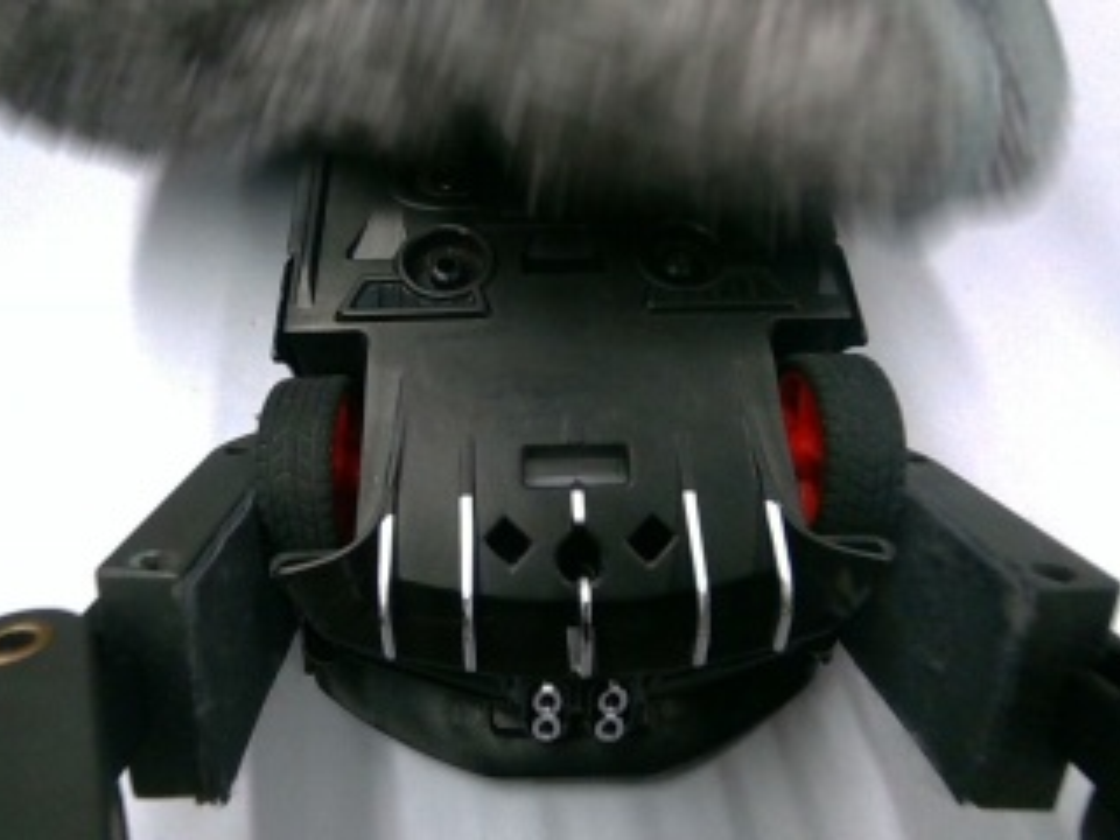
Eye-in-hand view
The toy car at <582, 446> is at a depth of 0.07 meters.
A gripper closing on the toy car at <582, 446> needs an opening of about 0.06 meters.
